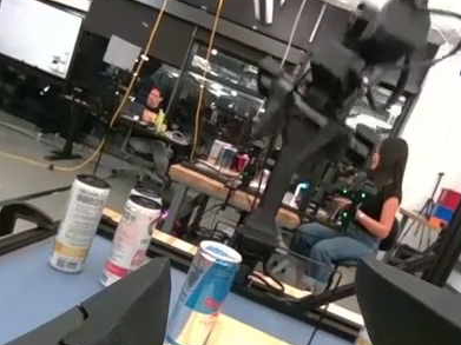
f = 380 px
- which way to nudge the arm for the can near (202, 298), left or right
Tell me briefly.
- To grasp the can near (202, 298), the jaws have to slide left.
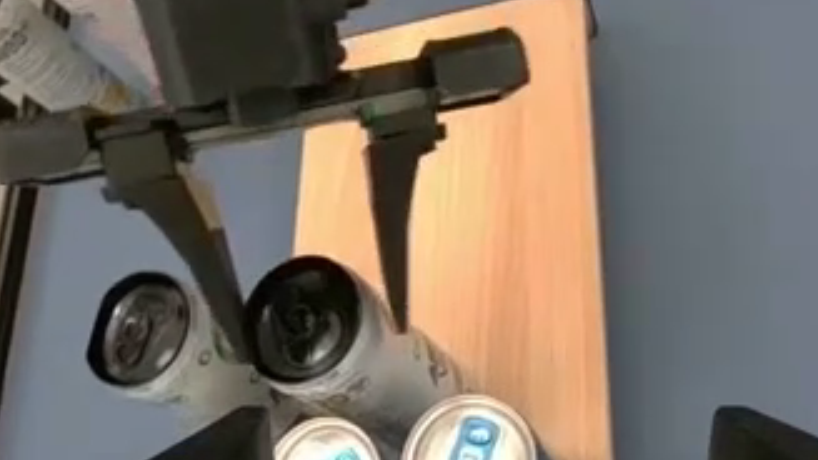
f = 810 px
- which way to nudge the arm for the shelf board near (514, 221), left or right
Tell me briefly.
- To grasp the shelf board near (514, 221), the jaws have to slide right.
